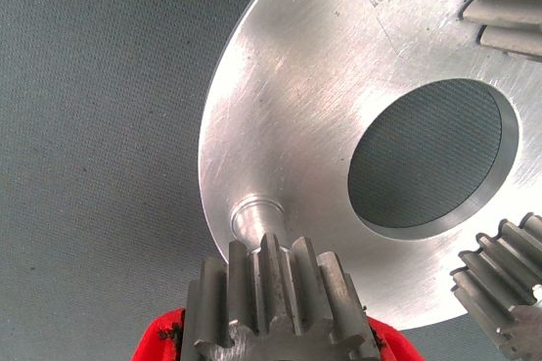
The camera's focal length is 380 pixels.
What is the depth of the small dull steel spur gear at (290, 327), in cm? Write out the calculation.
Actual span: about 3.8 cm
Edge pixels: (181, 357), (362, 309)
Apparent span = sqrt((362 - 181)^2 + (357 - 309)^2) = 187 px
Depth = focal length * actual span / apparent span = 380 * 3.8 / 187 = 7.7 cm
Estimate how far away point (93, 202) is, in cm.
11.9
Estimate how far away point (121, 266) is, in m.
0.134
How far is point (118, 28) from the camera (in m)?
0.094
